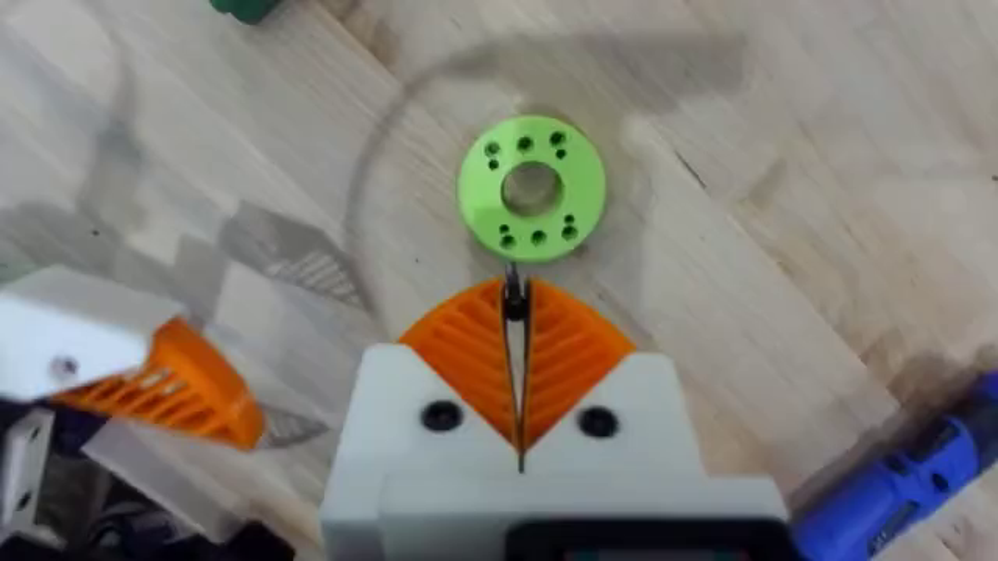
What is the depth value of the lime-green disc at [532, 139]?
33.3 centimetres
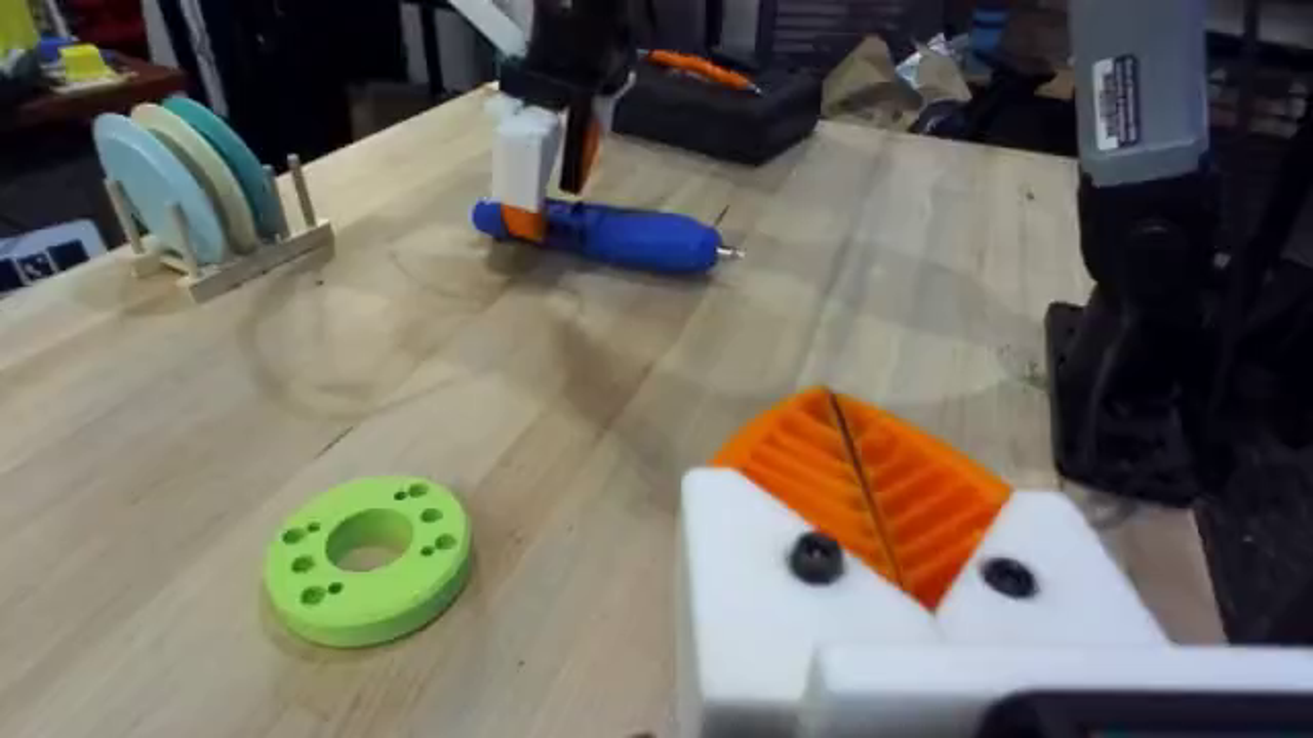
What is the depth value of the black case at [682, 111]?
81.6 centimetres
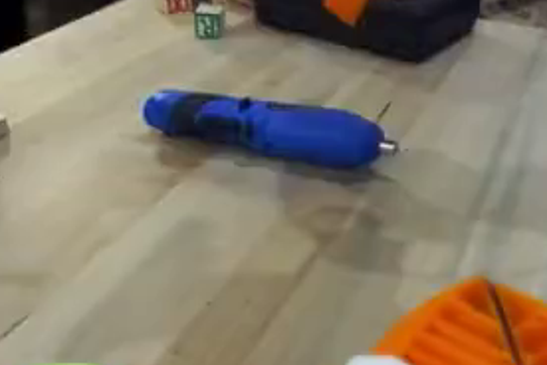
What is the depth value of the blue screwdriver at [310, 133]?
57.2 centimetres
